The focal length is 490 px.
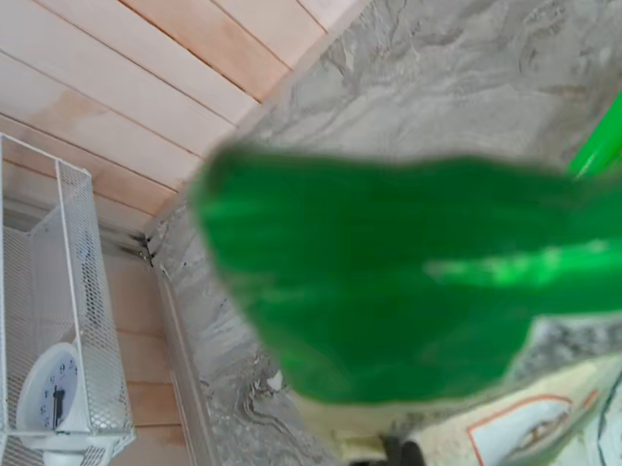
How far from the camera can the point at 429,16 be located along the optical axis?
538 millimetres

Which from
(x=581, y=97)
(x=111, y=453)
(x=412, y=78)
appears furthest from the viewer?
(x=412, y=78)

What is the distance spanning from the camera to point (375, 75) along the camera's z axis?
1.867 feet

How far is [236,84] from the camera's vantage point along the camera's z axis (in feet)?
2.200

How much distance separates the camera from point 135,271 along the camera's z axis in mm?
757

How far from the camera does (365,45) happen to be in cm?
59.1

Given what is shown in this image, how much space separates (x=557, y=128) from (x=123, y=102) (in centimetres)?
50.2

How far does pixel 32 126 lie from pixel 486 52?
1.697 feet

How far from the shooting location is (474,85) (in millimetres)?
483

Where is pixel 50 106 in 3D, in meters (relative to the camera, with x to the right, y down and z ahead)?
(-0.290, -0.139, 0.604)

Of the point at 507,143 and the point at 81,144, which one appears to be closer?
the point at 507,143

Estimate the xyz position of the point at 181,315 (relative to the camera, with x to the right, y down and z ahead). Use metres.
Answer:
(-0.160, 0.095, 0.686)

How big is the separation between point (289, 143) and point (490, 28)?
0.908 feet

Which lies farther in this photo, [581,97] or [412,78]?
[412,78]

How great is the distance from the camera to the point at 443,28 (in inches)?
20.53

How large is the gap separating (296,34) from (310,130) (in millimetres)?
132

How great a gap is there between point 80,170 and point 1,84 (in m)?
0.111

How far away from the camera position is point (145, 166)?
0.709m

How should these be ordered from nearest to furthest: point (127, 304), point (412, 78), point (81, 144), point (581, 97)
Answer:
point (581, 97) → point (412, 78) → point (81, 144) → point (127, 304)

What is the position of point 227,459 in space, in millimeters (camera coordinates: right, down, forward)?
(-83, 226, 581)

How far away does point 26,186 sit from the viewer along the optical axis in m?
0.662

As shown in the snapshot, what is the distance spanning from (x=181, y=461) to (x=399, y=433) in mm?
593
